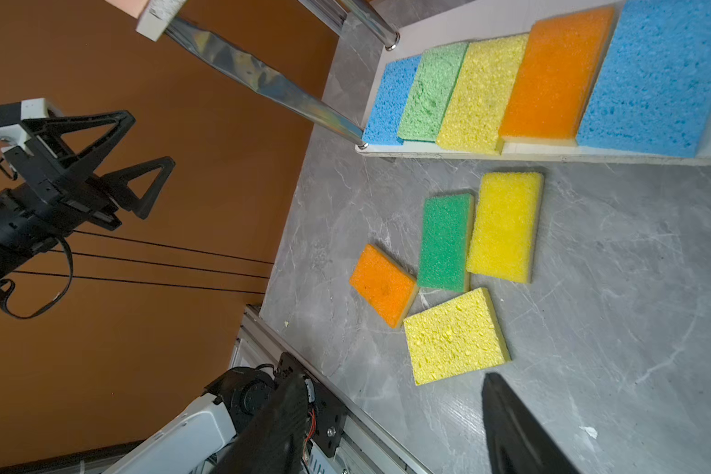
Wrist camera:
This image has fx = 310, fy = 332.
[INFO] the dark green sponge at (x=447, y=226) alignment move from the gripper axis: Right 7.5 centimetres, down 10.8 centimetres
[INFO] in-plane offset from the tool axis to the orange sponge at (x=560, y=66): Right 15.7 centimetres, up 7.3 centimetres
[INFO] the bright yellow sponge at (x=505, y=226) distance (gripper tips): 29.0 centimetres
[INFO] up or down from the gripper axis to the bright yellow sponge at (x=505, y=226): Down
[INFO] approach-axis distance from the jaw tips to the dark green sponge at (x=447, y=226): 28.9 centimetres
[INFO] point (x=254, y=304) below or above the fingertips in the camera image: Above
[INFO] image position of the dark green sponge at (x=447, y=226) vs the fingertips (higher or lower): Higher
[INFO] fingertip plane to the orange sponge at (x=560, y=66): 24.5 centimetres
